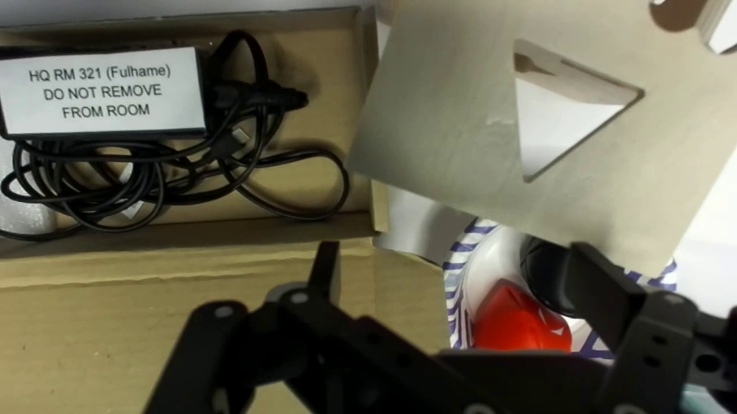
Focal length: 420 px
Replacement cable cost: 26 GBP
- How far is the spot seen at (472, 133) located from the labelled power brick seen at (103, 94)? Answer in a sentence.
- The estimated distance from the labelled power brick seen at (103, 94) to the spot seen at (472, 133) is 18.5 cm.
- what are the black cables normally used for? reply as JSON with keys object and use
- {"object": "black cables", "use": "carrying power or data between devices"}
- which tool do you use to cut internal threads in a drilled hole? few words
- A tap
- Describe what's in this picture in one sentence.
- A black gripper is over a cardboard box holding a labelled black box and coiled black cables, next to a metal plate with a triangular cutout and a blue-and-white dish with red and black items in it.
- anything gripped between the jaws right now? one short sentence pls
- No, the jaws look open with nothing gripped between them.
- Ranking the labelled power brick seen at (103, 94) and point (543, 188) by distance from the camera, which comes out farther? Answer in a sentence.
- Depth comparison of the labelled power brick seen at (103, 94) and point (543, 188): the farther is the labelled power brick seen at (103, 94).
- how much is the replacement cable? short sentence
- The replacement cable costs 26 GBP.
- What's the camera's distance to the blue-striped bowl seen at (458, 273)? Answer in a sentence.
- From the look of it, the blue-striped bowl seen at (458, 273) is 25.9 cm from the camera.
